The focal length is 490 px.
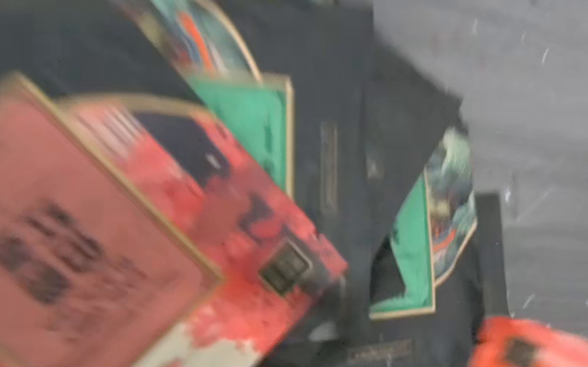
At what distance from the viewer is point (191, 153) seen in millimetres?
115

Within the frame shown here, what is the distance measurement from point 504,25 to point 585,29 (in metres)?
0.044

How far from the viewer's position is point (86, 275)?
0.358 ft

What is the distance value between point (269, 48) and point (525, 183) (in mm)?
110

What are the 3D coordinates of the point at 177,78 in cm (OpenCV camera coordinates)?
(-2.3, -2.0, 11.5)

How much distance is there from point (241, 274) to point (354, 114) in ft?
0.152

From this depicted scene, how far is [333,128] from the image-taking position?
0.125m

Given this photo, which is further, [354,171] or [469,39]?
[469,39]

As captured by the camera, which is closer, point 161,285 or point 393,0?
point 161,285

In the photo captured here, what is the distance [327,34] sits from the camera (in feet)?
0.428

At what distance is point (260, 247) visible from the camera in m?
0.116

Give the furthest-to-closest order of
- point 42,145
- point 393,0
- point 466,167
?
point 393,0
point 466,167
point 42,145

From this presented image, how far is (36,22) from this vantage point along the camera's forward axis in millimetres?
113

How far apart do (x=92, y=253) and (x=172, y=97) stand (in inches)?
1.32

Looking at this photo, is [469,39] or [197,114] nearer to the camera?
[197,114]

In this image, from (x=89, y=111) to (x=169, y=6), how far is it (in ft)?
0.093

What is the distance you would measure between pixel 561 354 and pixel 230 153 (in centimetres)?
9.2

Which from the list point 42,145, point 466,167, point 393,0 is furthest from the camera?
point 393,0

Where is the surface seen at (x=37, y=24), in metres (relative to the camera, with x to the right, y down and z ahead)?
(-0.047, -0.028, 0.113)

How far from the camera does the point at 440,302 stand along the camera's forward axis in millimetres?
139

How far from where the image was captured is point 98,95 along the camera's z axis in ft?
0.367

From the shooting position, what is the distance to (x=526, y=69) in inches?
7.10

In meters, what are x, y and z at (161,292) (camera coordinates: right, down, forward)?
(-0.026, 0.022, 0.111)
